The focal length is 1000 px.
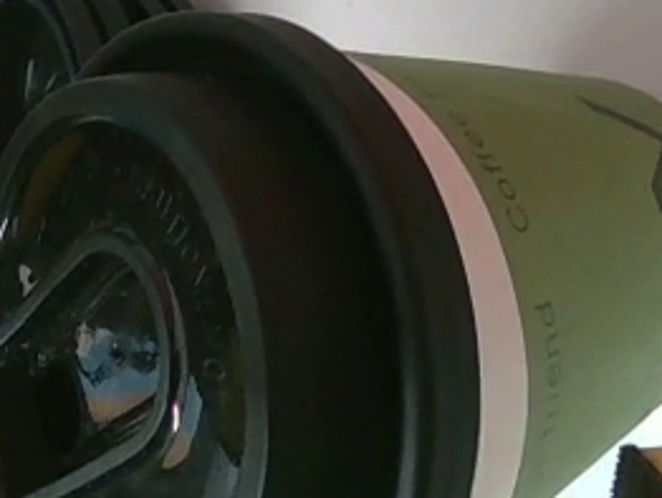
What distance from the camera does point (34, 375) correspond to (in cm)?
12.9

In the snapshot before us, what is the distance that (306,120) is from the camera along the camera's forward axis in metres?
0.111

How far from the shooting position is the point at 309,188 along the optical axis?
10.4 cm

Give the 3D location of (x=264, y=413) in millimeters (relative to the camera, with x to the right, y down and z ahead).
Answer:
(-6, 15, 96)

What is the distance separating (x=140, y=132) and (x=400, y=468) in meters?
0.045

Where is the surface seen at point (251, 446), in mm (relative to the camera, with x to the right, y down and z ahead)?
(-8, 19, 97)

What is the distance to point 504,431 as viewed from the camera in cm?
11.6

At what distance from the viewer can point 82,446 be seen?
126 millimetres

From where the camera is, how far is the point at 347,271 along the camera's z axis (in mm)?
102

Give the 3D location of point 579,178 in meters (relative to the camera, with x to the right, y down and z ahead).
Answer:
(0.035, -0.010, 0.142)

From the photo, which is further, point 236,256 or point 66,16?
point 66,16

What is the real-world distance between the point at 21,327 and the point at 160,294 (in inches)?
1.07

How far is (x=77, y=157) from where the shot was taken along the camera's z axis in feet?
0.393

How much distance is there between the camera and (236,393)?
0.104 metres

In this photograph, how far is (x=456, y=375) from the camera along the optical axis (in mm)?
103

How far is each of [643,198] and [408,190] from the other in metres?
0.064

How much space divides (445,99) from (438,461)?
0.171 feet

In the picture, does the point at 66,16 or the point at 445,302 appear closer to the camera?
the point at 445,302

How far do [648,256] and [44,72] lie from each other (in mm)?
211
